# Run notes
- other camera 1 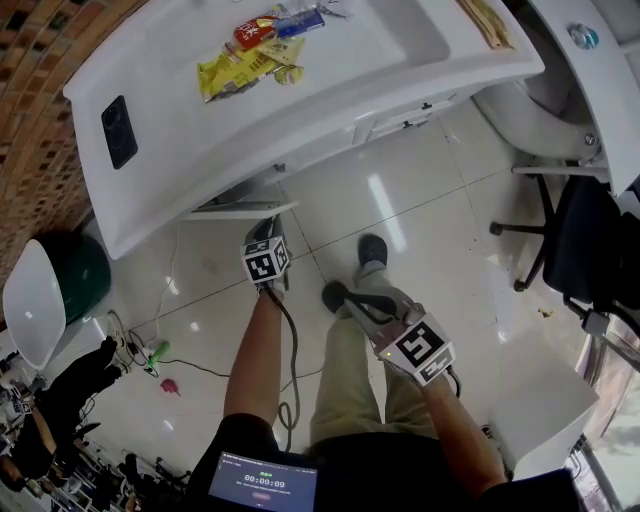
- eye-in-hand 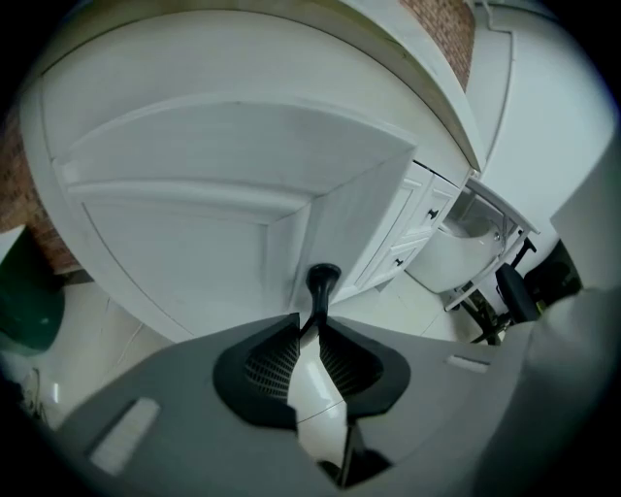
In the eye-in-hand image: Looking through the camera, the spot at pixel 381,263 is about 0.45 meters away.
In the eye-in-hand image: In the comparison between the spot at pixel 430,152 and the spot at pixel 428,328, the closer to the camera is the spot at pixel 430,152.
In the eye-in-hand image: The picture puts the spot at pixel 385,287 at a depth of 0.84 meters.
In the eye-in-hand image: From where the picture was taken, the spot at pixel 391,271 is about 0.58 meters away.
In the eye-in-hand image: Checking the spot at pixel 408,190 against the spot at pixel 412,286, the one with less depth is the spot at pixel 408,190.
